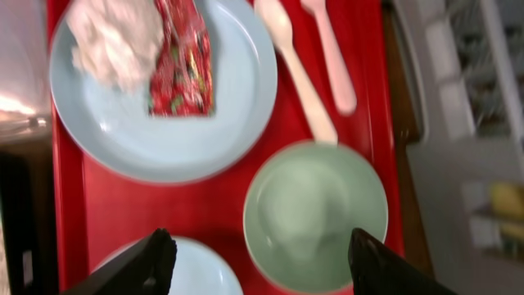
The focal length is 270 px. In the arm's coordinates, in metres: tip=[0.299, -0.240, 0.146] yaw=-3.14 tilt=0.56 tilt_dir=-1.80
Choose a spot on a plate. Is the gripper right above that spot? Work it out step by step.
Plate: pixel (159, 150)
Spot straight below the gripper: (237, 198)
Offset right in the picture ~ -0.071 m
Offset up in the picture ~ 0.043 m
Picture right, in the arm's axes = (cos(yaw), sin(yaw)) = (cos(-3.14), sin(-3.14)) = (-1.000, -0.002)
Picture up, in the arm's axes = (-sin(yaw), cos(yaw)) = (0.002, -1.000)
Move = offset right * picture right + offset up * picture up = -0.071 * (-1.000, -0.002) + 0.043 * (0.002, -1.000) = (0.071, -0.043) m
New position = tip + move = (0.299, -0.240) + (0.071, -0.043) = (0.370, -0.283) m
Length of the move = sqrt(0.071**2 + (-0.043)**2) = 0.083 m
Lined up (within 0.02 m)? 0.083 >= 0.02, so no
